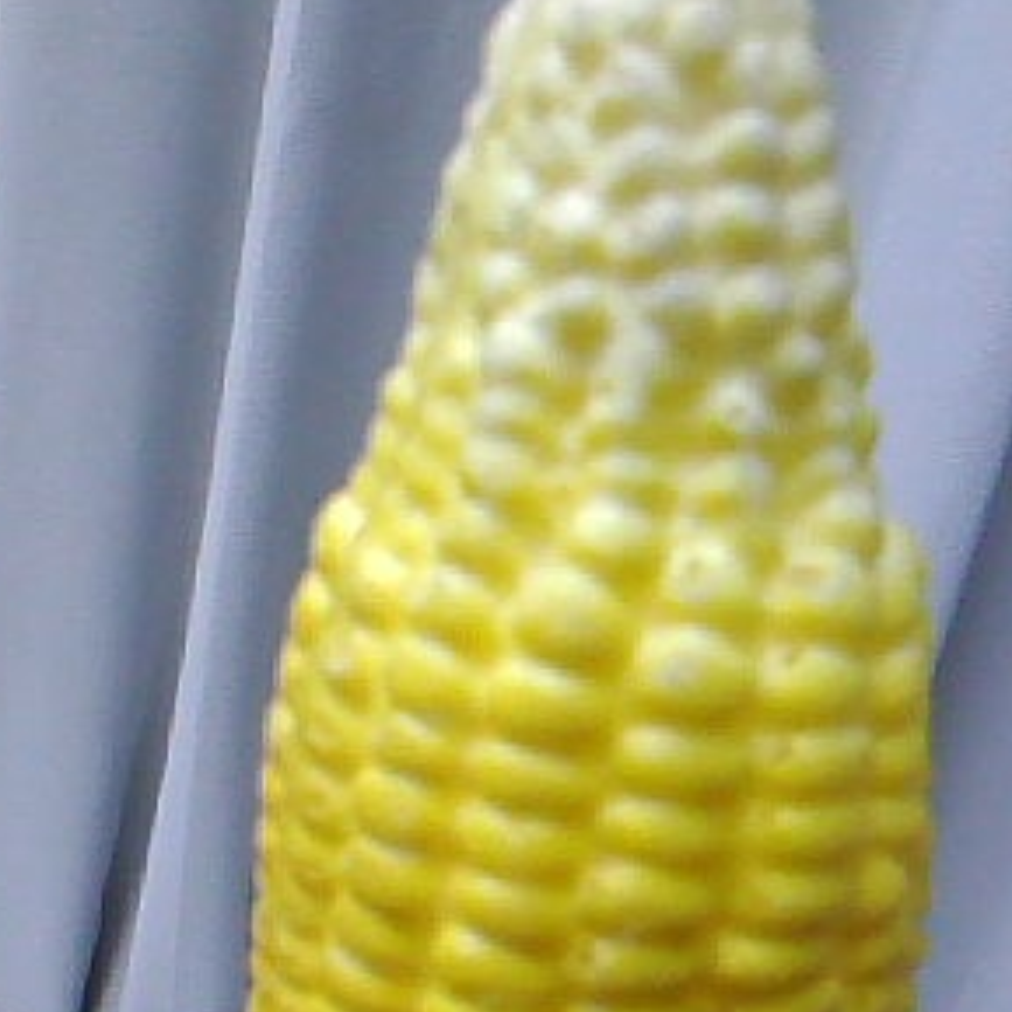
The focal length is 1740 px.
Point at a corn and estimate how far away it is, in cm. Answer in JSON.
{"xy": [593, 849], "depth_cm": 9.2}
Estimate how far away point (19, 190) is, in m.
0.682
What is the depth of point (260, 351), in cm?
66.8
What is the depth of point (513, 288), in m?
0.092
